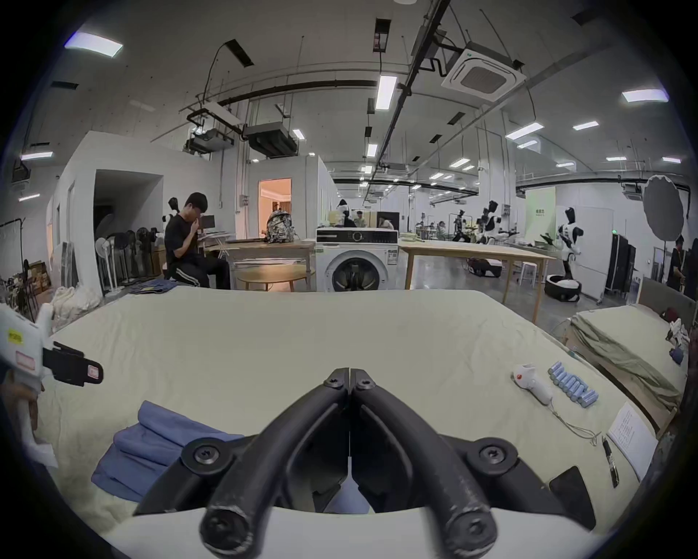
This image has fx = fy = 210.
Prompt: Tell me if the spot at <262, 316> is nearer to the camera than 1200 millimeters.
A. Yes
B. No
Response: A

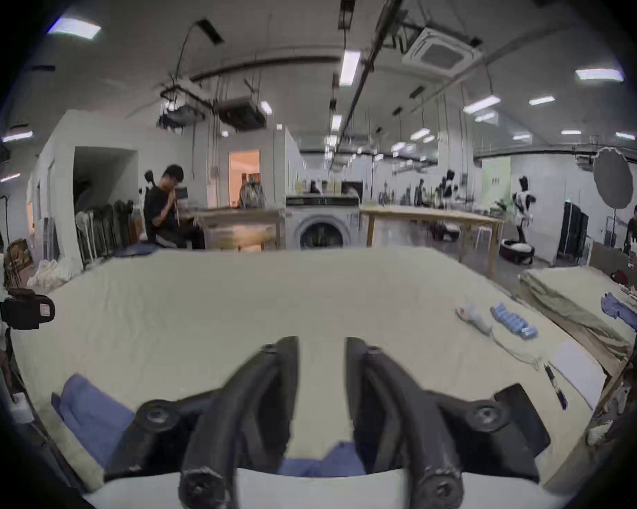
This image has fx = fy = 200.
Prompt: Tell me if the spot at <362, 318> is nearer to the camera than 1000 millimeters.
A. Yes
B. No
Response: A

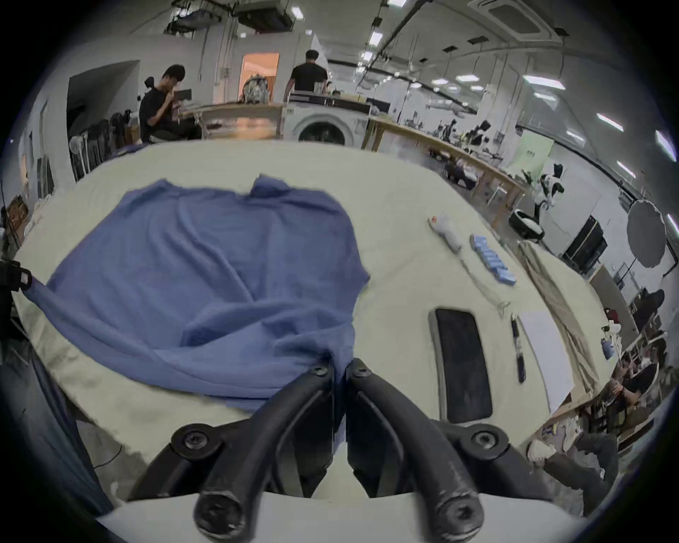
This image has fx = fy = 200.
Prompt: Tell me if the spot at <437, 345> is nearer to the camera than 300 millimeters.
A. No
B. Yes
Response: B

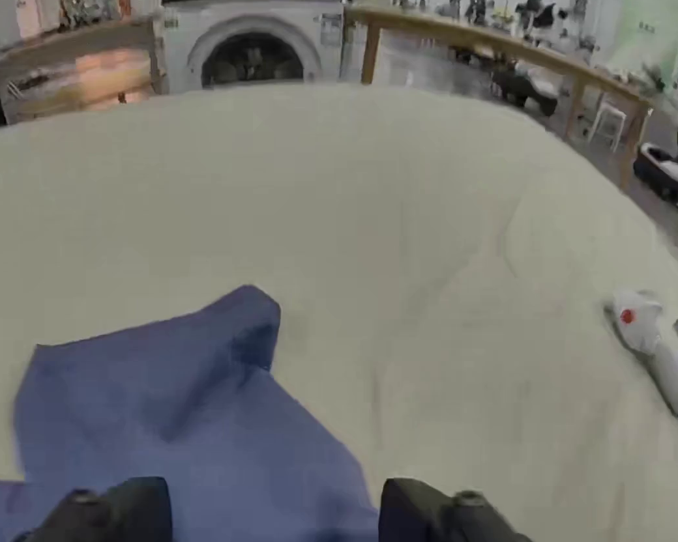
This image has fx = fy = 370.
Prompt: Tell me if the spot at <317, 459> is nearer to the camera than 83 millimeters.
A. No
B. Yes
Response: A

